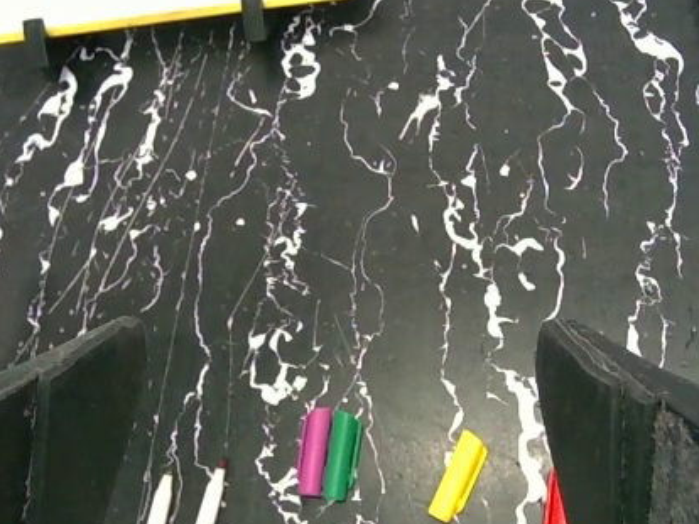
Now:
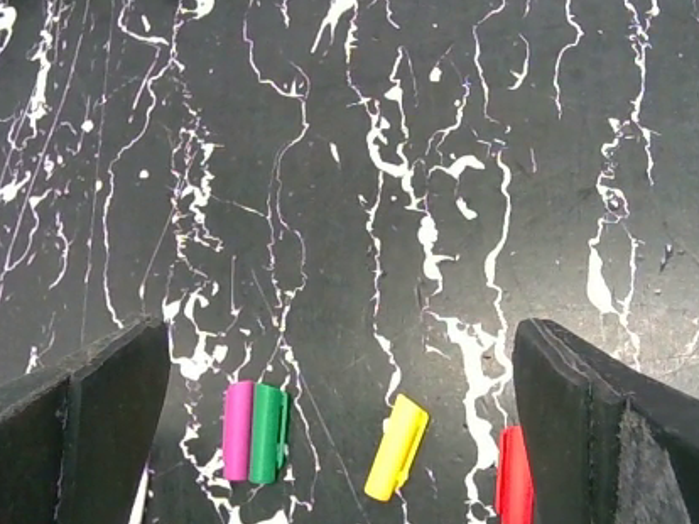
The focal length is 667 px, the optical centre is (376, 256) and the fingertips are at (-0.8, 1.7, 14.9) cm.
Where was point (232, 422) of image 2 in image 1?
[309, 444]
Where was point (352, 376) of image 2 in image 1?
[419, 412]
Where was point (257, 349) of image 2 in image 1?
[334, 382]
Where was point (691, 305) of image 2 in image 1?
out of view
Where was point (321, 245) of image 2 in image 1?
[398, 299]
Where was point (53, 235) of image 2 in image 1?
[149, 265]
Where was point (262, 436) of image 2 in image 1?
[337, 459]
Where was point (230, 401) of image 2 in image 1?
[308, 425]
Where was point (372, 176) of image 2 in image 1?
[446, 246]
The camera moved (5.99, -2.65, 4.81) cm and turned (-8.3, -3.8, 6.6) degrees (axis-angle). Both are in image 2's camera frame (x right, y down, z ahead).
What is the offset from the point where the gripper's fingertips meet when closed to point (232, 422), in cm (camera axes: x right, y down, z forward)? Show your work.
Match in image 1: (309, 444)
Lens distortion: small
With the camera's turn undone = (309, 444) rotated by (8.3, 3.8, -6.6) degrees = (371, 346)
Disparity in x = 371 - 232 = 139 px
Pixels from centre = 371 - 376 = -5 px
Depth = (focal length * move right - pixels from centre * move ahead) / disparity = (667 * 5.99 - (-5) * 4.81) / 139 = (3995.33 - (-24.05)) / 139 = 4019.38 / 139 = 28.9 cm
Right of the camera = (x - centre x) * depth / focal length = (232 - 376) * 28.9 / 667 = -6.2 cm
Down from the camera = (y - centre y) * depth / focal length = (422 - 256) * 28.9 / 667 = 7.2 cm
Offset = (right, down, depth) - fingertips = (-6.2, 7.2, 28.9) - (-0.8, 1.7, 14.9) = (-5.4, 5.5, 14.0) cm
Would the fingertips close on that exact spot? no
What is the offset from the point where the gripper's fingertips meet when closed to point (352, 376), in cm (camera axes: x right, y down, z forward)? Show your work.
Match in image 1: (419, 412)
Lens distortion: small
With the camera's turn undone = (419, 412) rotated by (8.3, 3.8, -6.6) degrees = (474, 305)
Disparity in x = 474 - 352 = 122 px
Pixels from centre = 474 - 376 = 98 px
Depth = (focal length * move right - pixels from centre * move ahead) / disparity = (667 * 5.99 - 98 * 4.81) / 122 = (3995.33 - 471.38) / 122 = 3523.95 / 122 = 28.9 cm
Right of the camera = (x - centre x) * depth / focal length = (352 - 376) * 28.9 / 667 = -1.0 cm
Down from the camera = (y - centre y) * depth / focal length = (376 - 256) * 28.9 / 667 = 5.2 cm
Offset = (right, down, depth) - fingertips = (-1.0, 5.2, 28.9) - (-0.8, 1.7, 14.9) = (-0.2, 3.5, 14.0) cm
Would the fingertips close on that exact spot? no
